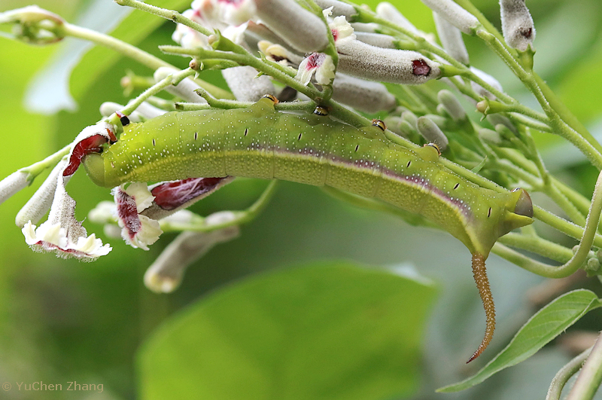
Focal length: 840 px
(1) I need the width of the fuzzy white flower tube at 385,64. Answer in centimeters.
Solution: ~0.3 cm
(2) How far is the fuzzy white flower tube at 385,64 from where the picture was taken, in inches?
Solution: ~3.4 in
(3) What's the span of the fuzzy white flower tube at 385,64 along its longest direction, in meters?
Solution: ~0.011 m
